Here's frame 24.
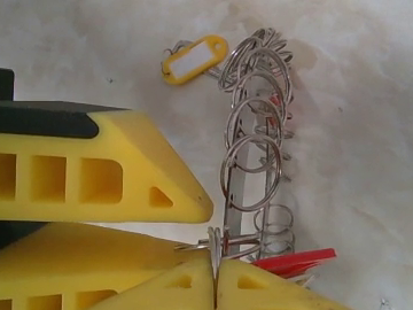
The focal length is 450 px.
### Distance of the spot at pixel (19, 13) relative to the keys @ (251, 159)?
23.3 centimeters

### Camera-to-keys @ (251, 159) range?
28.0 centimeters

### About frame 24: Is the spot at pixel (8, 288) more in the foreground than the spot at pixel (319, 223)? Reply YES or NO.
YES

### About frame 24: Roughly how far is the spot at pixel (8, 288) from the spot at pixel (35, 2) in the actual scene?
31.5 centimeters

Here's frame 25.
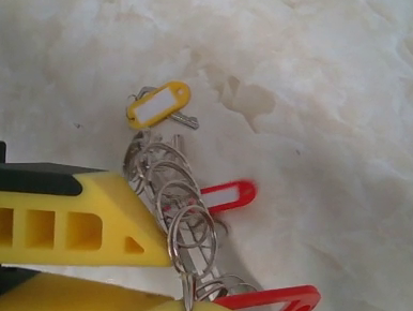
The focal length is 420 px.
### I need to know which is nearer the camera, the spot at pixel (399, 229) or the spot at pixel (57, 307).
the spot at pixel (57, 307)

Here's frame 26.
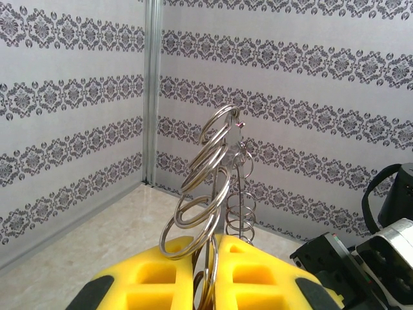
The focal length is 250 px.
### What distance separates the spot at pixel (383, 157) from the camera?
62.0 centimeters

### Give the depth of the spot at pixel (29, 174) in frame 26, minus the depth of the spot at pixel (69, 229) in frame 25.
45.1 centimeters

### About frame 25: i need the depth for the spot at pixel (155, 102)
29.9 centimeters

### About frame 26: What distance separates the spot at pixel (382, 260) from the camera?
16.6 centimeters

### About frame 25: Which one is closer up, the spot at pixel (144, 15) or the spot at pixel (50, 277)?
the spot at pixel (50, 277)

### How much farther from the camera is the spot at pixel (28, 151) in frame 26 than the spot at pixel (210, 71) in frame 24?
24.2 centimeters

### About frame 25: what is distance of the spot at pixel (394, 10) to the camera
28.3 centimeters

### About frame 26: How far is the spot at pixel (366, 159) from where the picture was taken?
63.8 centimeters

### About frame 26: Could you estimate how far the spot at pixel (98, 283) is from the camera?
6.1 centimeters

